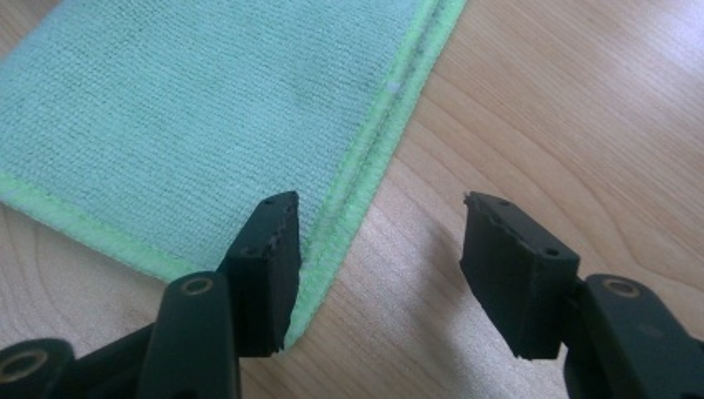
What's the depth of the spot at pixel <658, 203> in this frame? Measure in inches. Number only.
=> 5
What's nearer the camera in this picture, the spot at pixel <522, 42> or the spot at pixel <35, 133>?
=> spot at pixel <35, 133>
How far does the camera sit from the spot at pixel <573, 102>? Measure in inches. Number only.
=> 5
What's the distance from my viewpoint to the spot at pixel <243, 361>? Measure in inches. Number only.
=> 4
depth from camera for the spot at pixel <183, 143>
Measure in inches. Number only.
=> 5
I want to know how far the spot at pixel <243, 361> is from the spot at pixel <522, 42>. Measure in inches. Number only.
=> 6
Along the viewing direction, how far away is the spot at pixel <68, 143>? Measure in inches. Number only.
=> 4
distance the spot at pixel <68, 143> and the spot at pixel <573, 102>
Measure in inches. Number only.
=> 7
